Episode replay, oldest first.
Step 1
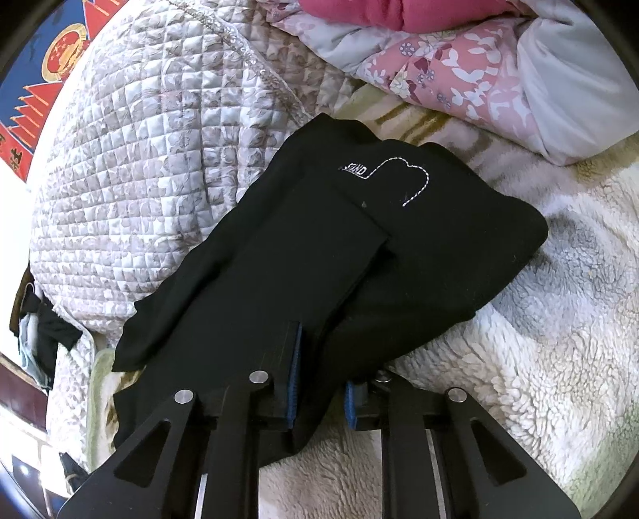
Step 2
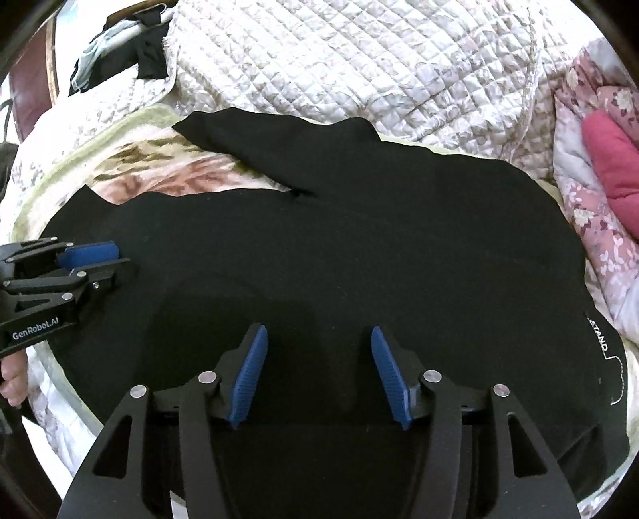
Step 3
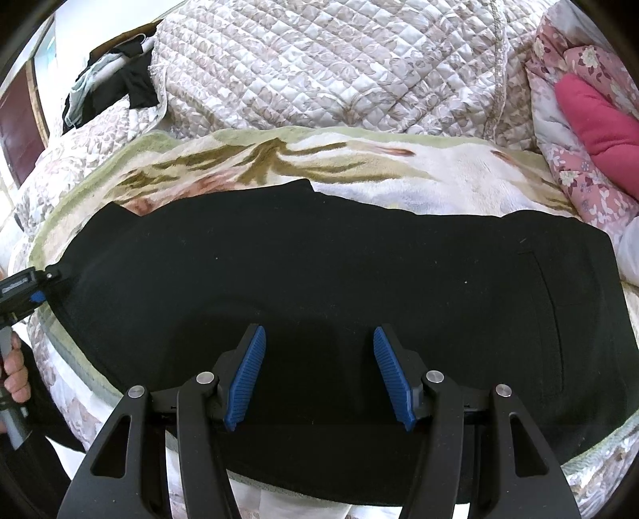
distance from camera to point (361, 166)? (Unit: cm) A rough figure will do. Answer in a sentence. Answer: It's about 26 cm away.
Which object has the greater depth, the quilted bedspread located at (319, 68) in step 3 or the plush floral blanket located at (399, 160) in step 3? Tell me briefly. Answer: The quilted bedspread, by depth.
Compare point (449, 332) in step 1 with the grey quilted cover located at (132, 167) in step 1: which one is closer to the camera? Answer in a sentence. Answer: It's point (449, 332) in step 1.
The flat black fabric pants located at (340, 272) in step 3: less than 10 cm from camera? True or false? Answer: false
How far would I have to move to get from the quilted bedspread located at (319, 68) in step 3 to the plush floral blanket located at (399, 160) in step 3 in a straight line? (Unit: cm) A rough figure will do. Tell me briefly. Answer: Around 29 cm, point to point.
